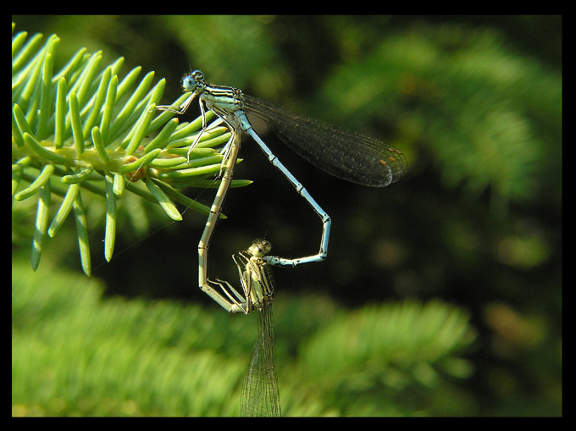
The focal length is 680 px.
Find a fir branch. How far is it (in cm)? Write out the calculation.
Position in the image: (98, 140)
Edge pixels: (12, 94), (208, 207)
Size in pixels = √((208 − 12)² + (207 − 94)²) = 226 px
Physical size ≈ 3.0 cm
Distance from the camera = focal length × physical size / size in pixels = 680 × 3.0 / 226 = 9.0 cm
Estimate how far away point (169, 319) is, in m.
0.12
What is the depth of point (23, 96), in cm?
9.4
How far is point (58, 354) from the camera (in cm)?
10.4
